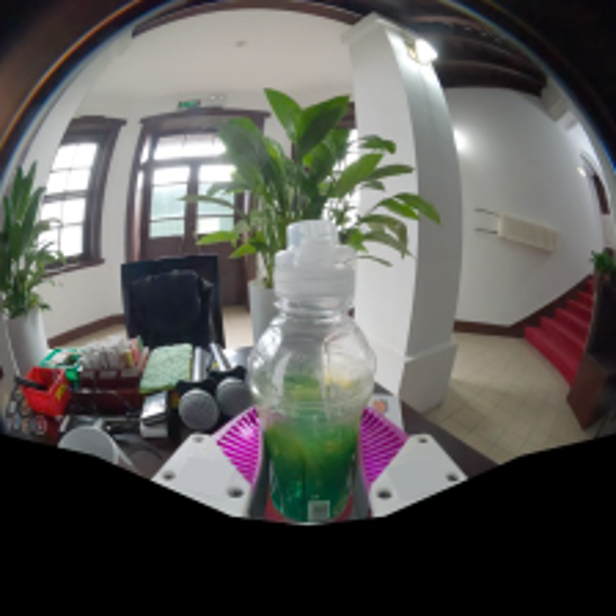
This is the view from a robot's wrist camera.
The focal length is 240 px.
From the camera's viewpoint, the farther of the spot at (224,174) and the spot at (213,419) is the spot at (224,174).
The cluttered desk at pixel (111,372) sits 0.28 m from the camera.
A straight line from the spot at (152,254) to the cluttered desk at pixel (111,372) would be 3.42 m long.
